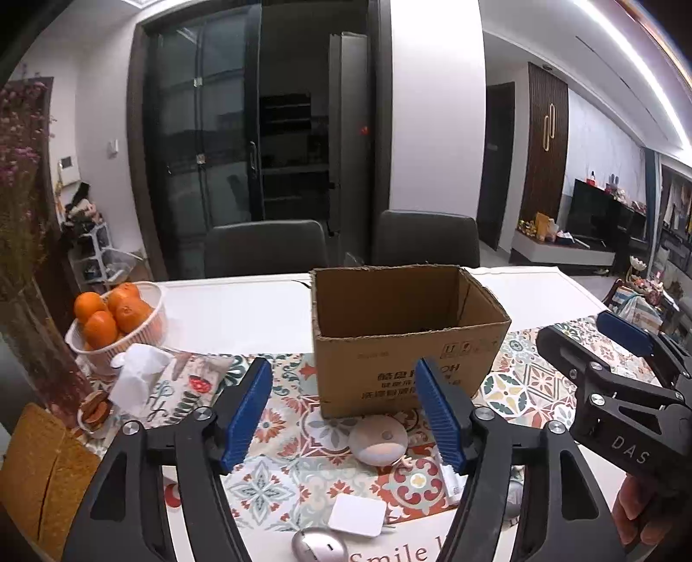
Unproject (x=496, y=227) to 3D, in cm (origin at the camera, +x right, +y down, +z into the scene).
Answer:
(186.1, -81.3, 277.7)

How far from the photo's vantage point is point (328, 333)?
42.7 cm

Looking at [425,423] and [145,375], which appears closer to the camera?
[145,375]

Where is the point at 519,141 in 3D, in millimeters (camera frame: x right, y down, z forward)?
(1876, -1629, 2020)

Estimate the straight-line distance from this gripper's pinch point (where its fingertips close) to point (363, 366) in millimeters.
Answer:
149

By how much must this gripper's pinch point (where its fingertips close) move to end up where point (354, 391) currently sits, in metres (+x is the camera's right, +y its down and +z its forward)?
(0.013, 0.079, 0.166)

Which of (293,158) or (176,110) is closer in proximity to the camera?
(176,110)

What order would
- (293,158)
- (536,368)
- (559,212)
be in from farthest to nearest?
(559,212), (293,158), (536,368)

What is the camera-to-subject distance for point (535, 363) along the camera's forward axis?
0.393m

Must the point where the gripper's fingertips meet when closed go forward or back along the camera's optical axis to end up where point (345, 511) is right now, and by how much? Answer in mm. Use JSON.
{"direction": "forward", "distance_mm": 74}

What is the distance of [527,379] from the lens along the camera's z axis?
36.5 cm

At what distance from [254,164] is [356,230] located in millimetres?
783

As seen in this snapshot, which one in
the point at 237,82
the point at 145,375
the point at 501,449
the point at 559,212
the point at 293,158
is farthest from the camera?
the point at 559,212

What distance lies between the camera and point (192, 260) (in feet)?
5.286

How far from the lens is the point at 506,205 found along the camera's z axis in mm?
2516

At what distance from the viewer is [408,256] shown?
86.6 centimetres

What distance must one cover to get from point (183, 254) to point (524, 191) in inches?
123.78

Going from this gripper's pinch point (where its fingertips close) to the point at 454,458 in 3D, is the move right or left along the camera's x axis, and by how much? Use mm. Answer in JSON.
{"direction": "right", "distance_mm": 38}

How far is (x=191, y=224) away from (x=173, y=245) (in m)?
0.221

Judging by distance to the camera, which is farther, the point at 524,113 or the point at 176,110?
the point at 524,113

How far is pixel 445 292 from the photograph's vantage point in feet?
1.340

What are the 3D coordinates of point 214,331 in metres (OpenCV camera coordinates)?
(-0.257, 0.075, 0.484)

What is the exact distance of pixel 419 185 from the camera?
1.383 m

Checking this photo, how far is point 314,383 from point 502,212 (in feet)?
10.289

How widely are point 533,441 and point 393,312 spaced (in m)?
0.356

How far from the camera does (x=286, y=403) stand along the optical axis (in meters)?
0.352

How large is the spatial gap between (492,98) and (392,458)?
3.719 meters
